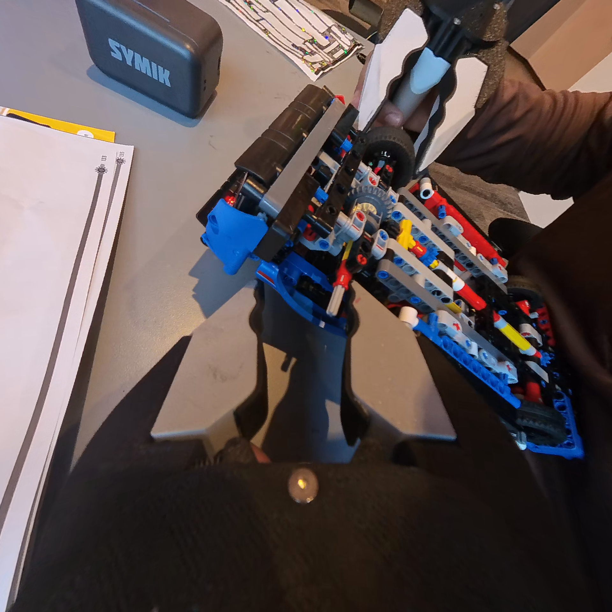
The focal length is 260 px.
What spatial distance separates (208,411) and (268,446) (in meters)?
0.089

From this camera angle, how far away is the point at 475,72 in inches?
7.36

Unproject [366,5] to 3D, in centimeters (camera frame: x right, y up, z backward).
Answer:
(10.5, 52.5, -44.8)

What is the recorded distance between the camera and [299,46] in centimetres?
32.3

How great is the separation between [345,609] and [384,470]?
0.021 meters

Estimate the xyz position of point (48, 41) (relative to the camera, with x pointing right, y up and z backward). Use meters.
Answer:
(-0.182, 0.187, -0.182)

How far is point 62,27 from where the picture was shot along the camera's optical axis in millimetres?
191

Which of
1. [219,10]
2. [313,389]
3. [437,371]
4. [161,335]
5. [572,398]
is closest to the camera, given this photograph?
[437,371]

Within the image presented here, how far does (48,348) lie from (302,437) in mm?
128

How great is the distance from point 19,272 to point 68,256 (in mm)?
19

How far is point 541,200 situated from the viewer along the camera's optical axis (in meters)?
2.190

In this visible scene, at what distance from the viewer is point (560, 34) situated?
146.41 inches

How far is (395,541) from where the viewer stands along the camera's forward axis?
0.043m

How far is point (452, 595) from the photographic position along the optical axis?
0.125 ft

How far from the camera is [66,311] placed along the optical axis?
11.7 cm

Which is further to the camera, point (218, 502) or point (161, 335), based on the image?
point (161, 335)

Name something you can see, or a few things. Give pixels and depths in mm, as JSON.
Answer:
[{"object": "lego car", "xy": [381, 238], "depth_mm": 131}, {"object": "sticker sheet", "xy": [298, 30], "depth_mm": 337}, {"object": "dark hard case", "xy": [149, 56], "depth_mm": 172}]

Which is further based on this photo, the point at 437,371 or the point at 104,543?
the point at 437,371
